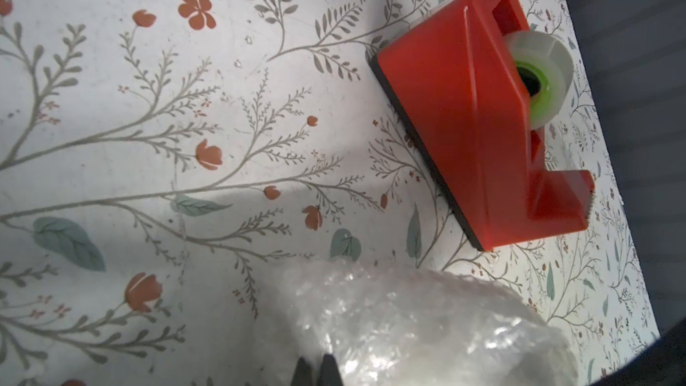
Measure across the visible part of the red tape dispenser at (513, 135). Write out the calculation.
True span ≈ 14.6 cm
Opposite edges: (440, 7), (568, 233)
Span in pixels = √((568 - 440)² + (233 - 7)²) = 260 px
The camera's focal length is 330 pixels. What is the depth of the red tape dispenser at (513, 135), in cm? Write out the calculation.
Distance from the camera = focal length × true span / span in pixels = 330 × 14.6 / 260 = 18.5 cm
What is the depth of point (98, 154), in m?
0.112
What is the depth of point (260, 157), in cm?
14.8
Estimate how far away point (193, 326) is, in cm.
12.0
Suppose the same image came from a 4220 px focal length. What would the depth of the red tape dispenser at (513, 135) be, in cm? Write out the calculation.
Distance from the camera = focal length × true span / span in pixels = 4220 × 14.6 / 260 = 237.0 cm
